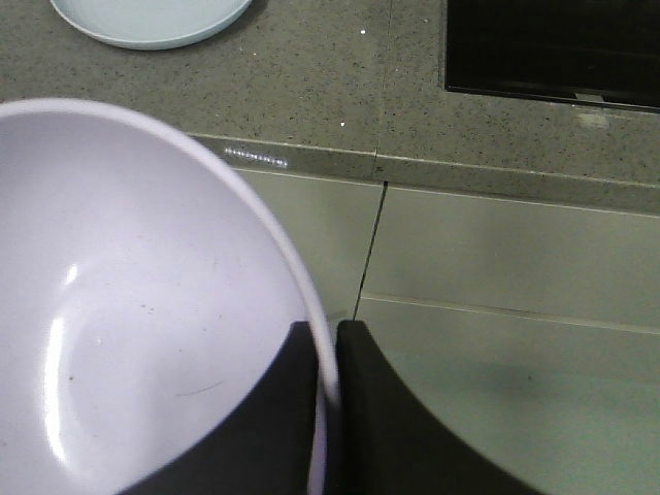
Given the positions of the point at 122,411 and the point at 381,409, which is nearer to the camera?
the point at 381,409

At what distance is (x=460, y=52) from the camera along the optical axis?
52.3cm

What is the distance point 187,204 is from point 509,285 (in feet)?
2.070

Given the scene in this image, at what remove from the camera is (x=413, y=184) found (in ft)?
1.684

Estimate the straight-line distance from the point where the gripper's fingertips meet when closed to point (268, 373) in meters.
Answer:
0.032

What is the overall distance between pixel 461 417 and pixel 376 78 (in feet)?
2.819

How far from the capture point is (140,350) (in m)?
0.155

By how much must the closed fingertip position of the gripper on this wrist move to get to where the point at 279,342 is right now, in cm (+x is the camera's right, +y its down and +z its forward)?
(-1.4, 0.1, 2.1)

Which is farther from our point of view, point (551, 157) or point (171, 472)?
point (551, 157)

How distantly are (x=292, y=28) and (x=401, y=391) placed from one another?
0.510 meters

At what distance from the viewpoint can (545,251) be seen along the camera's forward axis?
599 mm

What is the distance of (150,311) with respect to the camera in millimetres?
156

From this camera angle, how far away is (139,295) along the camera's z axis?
0.157 meters

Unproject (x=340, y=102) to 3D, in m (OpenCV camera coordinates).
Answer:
(0.011, -0.124, 0.488)

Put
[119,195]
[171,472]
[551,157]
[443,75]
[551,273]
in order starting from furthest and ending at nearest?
1. [551,273]
2. [443,75]
3. [551,157]
4. [119,195]
5. [171,472]

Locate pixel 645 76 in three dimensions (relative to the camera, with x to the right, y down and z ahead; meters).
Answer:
(0.318, -0.156, 0.515)

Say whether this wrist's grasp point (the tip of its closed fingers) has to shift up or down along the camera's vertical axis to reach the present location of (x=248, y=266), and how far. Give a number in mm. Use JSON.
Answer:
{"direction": "up", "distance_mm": 20}

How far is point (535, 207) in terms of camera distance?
524 millimetres

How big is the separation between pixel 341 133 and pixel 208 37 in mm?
180

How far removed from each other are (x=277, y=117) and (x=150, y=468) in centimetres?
37.6

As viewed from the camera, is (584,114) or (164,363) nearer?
(164,363)

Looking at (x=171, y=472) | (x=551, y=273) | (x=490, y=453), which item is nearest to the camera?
(x=171, y=472)

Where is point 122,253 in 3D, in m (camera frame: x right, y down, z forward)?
(-0.064, 0.007, 0.157)

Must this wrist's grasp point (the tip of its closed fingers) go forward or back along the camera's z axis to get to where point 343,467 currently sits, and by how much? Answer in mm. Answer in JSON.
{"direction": "back", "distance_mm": 26}

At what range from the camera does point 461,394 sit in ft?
3.719

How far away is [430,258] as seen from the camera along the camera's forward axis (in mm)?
658

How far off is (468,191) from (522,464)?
0.812 metres
